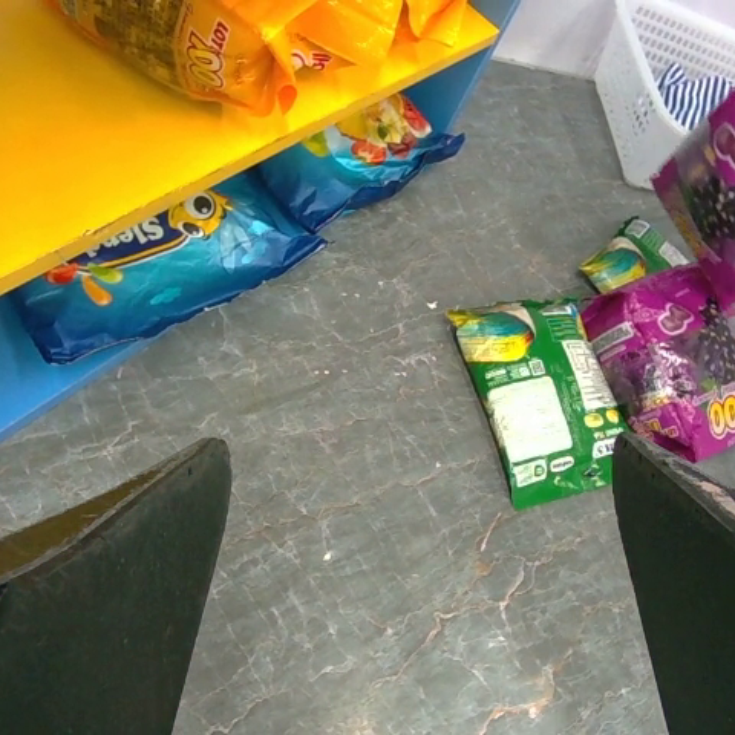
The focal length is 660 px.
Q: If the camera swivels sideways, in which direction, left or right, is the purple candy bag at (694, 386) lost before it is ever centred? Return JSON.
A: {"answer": "left"}
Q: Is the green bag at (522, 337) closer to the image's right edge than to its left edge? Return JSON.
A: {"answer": "yes"}
